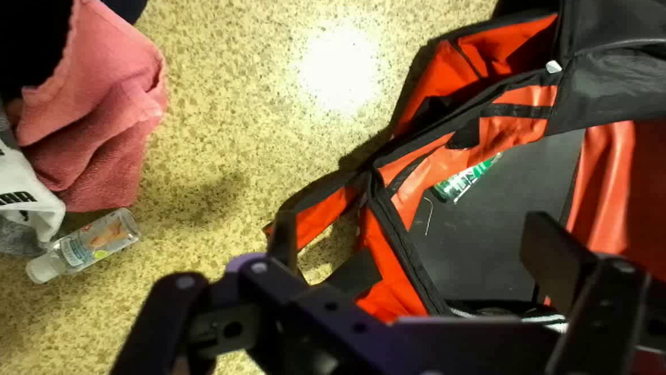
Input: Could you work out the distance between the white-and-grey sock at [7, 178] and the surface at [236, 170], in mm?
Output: 188 mm
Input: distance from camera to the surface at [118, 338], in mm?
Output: 439 mm
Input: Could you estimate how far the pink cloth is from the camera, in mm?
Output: 349 mm
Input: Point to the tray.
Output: not in view
